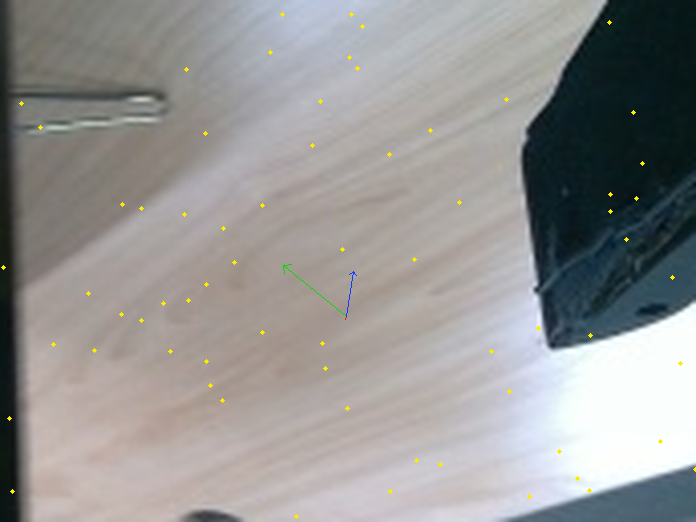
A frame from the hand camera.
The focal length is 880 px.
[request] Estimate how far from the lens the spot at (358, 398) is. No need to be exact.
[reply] 19 inches
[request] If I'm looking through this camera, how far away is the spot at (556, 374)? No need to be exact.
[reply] 18 inches
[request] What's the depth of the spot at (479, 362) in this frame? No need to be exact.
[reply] 18 inches
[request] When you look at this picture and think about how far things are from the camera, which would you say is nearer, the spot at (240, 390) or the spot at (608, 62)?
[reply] the spot at (608, 62)
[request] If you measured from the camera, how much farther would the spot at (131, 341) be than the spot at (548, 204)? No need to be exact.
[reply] 14 inches
